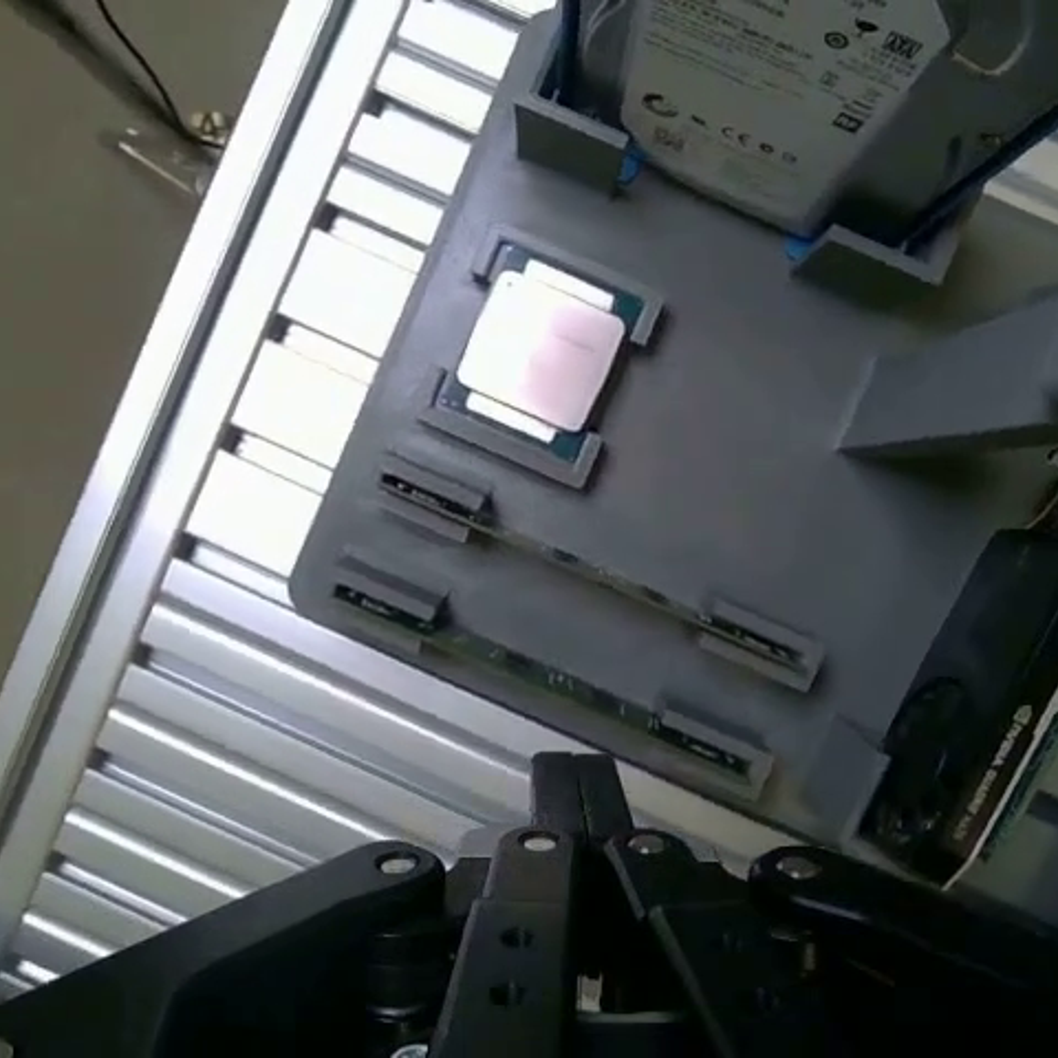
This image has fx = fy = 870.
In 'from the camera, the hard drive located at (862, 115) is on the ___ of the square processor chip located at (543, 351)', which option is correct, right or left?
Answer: right
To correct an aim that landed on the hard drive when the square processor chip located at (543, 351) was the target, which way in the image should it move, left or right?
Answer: left
